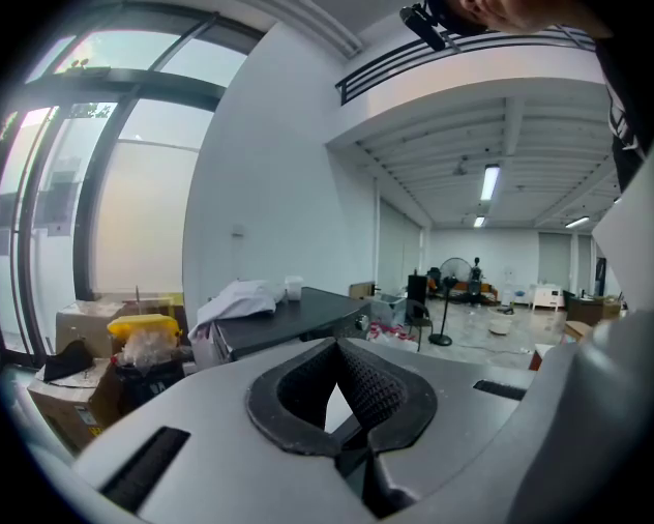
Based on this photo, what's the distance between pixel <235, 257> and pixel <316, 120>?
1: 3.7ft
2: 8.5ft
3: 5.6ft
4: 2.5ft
3
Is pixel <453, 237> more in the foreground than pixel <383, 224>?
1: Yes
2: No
2
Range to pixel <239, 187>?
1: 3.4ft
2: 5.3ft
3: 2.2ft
1
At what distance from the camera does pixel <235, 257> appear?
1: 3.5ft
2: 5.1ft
1
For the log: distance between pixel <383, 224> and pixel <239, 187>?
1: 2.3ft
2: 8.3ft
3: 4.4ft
2
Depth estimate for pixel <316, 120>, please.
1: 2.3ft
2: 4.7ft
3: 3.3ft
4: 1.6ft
2
